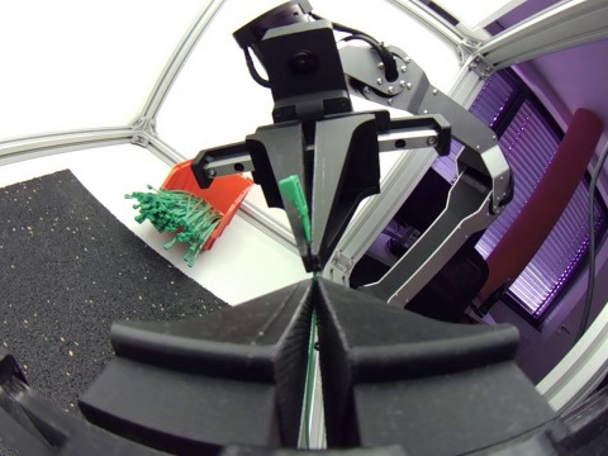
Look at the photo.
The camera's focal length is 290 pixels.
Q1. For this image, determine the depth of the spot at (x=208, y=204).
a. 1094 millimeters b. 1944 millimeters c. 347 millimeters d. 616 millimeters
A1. d

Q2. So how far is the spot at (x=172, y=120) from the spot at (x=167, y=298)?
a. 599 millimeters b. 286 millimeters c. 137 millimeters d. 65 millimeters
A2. a

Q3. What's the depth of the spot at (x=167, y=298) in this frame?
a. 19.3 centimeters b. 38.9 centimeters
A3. b

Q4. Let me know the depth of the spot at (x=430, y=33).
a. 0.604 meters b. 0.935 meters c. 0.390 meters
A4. a

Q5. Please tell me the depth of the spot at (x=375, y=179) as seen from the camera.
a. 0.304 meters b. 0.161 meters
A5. b

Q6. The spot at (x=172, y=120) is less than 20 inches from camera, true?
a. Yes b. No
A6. b

